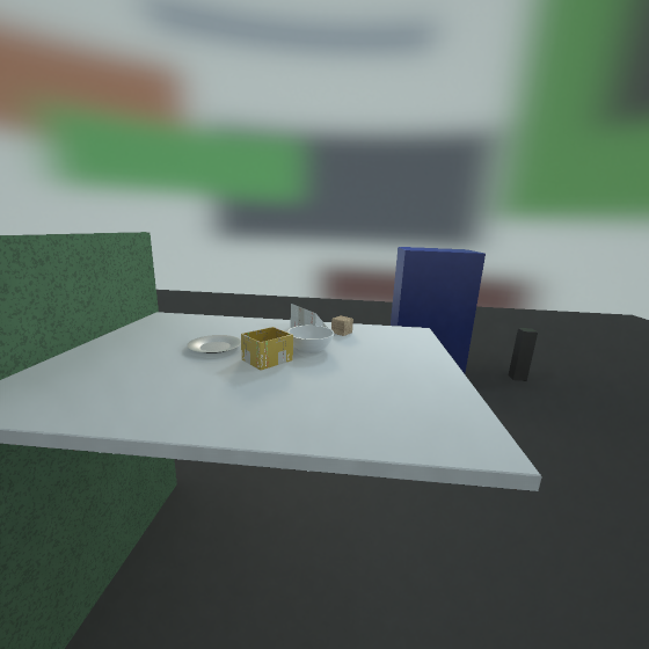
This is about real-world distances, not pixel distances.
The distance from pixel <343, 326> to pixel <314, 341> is 21 centimeters.
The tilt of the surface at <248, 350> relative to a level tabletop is 90°.
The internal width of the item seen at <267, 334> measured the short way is 8 centimeters.
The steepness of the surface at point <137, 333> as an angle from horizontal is 0°.
